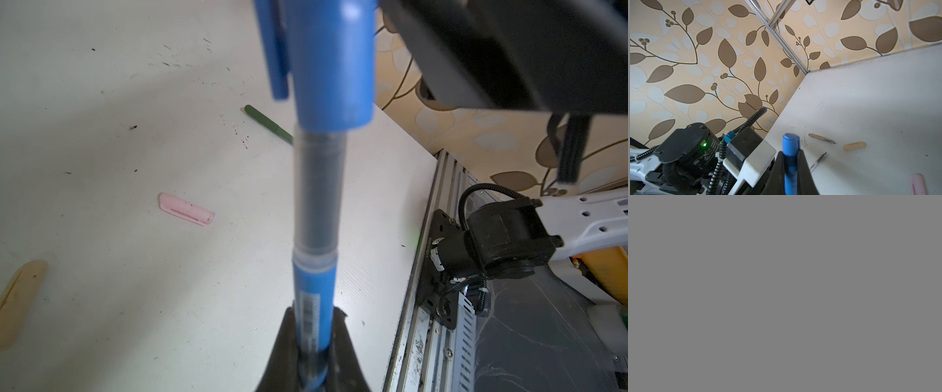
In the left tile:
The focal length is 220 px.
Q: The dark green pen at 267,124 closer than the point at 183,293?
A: nope
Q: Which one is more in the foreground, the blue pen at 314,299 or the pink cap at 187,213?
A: blue pen
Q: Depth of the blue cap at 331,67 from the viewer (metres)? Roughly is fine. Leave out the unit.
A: 0.03
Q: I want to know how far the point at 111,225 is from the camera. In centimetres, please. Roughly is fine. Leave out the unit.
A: 22
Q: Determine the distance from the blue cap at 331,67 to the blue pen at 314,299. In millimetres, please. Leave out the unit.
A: 50
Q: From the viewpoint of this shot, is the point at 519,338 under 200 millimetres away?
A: nope
